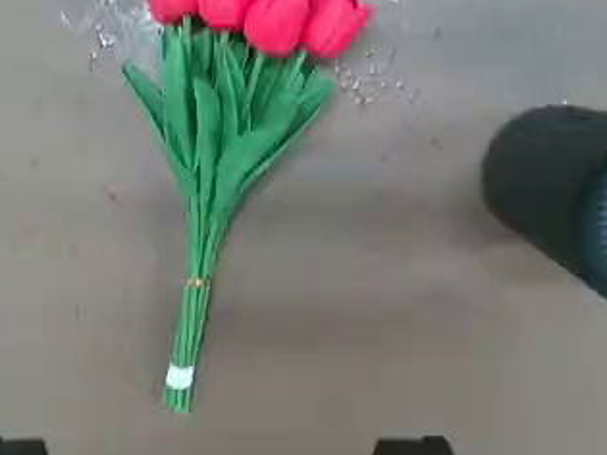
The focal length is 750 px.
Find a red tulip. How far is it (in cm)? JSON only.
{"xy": [338, 14], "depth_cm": 48.2}
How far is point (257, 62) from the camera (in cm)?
49.8
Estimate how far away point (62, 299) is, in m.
0.559
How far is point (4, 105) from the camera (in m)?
0.533
